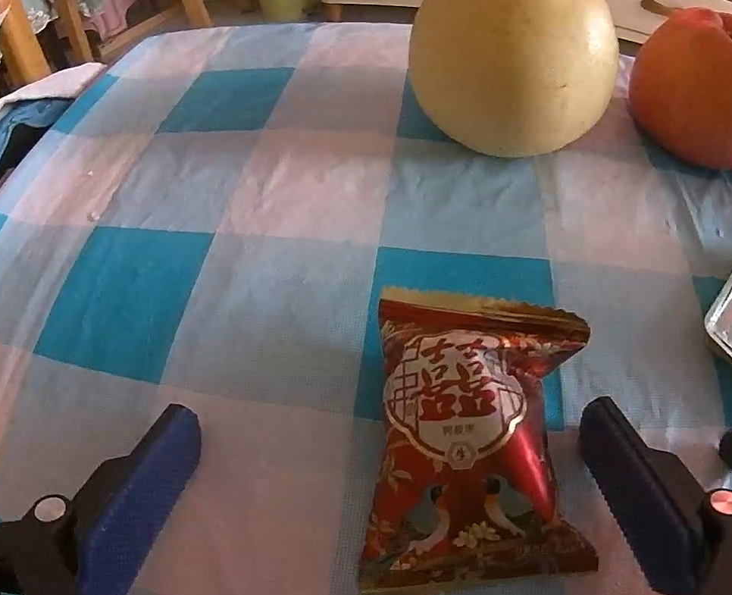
Where in the image can you see a red snack wrapper?
Answer: [467, 443]
Find the red apple. Give the pixel, then the depth in mm.
Answer: [705, 87], 130 millimeters
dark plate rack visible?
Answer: No.
Say which is nearer to the lens: point [126, 84] or point [214, 414].
Answer: Point [214, 414].
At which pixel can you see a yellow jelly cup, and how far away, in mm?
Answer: I can't find the yellow jelly cup in this picture.
How far from the camera would you say the big yellow pear is? Answer in mm. A rough figure will do.
Answer: Approximately 121 millimeters.
